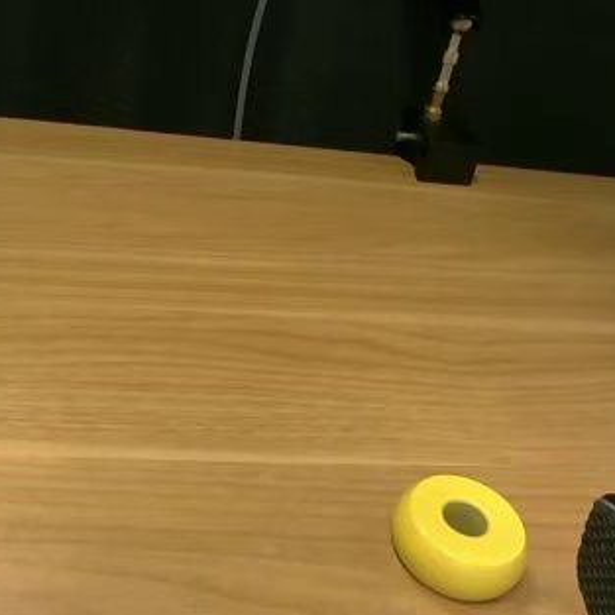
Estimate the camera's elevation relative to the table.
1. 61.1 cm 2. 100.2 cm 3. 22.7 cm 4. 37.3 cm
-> 3
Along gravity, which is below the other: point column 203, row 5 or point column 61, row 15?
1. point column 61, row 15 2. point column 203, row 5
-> 1
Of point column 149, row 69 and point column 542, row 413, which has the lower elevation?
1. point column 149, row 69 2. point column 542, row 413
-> 2
